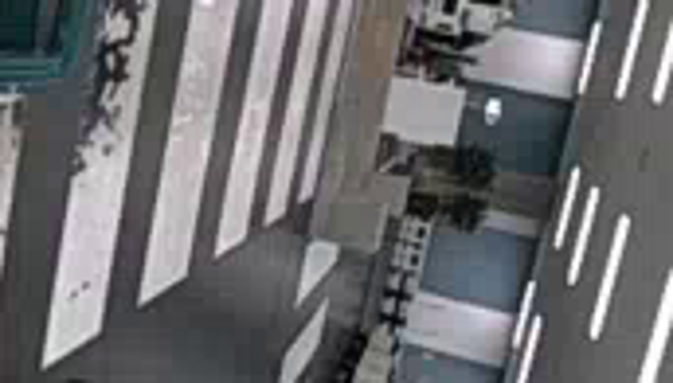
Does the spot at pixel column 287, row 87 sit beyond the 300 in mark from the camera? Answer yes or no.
no

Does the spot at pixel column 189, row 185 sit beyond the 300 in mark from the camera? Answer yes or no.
no

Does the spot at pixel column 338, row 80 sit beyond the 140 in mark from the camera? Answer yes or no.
yes

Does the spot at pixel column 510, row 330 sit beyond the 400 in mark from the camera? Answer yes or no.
yes

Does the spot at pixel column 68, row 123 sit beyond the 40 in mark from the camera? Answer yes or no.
yes

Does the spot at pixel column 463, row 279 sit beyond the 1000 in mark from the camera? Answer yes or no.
no

